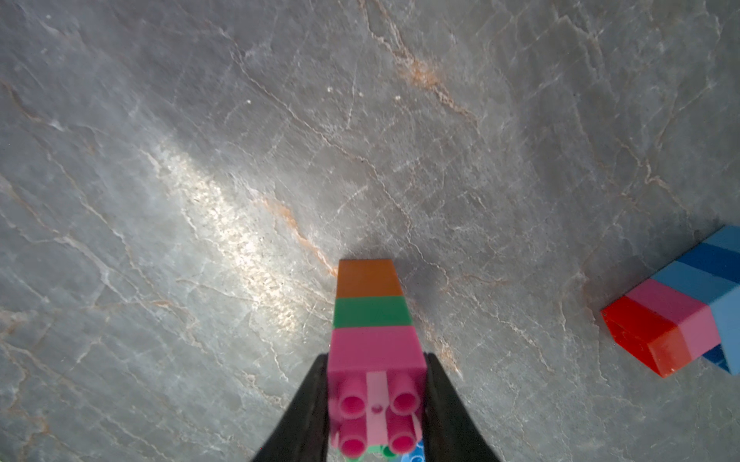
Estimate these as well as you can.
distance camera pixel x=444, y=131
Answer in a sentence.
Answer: From where the picture was taken, pixel x=444, y=131 is about 137 mm away.
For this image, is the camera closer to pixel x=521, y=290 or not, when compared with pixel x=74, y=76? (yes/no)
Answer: no
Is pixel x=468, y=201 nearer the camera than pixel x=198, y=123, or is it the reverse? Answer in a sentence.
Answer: Comparing pixel x=468, y=201 and pixel x=198, y=123, the smaller distance from the camera belongs to pixel x=198, y=123.
